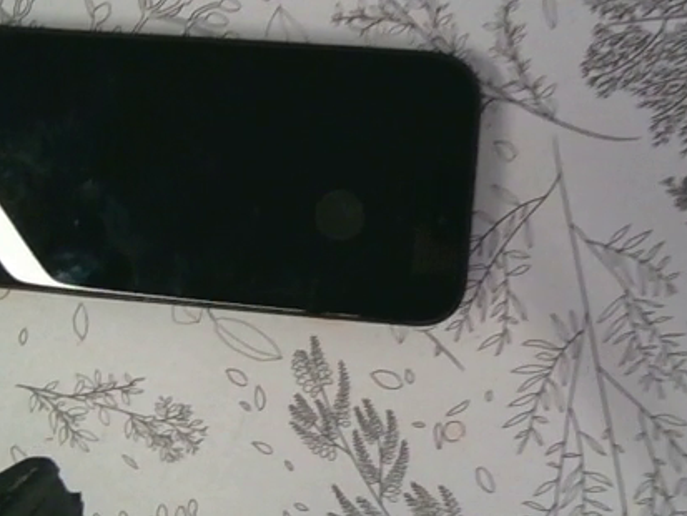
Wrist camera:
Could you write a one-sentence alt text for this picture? A black phone lies on a pale surface decorated with line drawings of leaves and sprigs.
Distance of pixel [293, 297] from the lens? 192 millimeters
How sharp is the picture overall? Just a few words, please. Slightly soft and grainy
what is distance of the bare black phone near [205, 178] to the camera 192 millimeters
Depth reading at pixel [672, 178]? 184 millimeters
Tell me the distance between the camera and pixel [591, 137]. 186 millimeters
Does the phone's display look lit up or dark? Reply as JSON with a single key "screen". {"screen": "dark"}
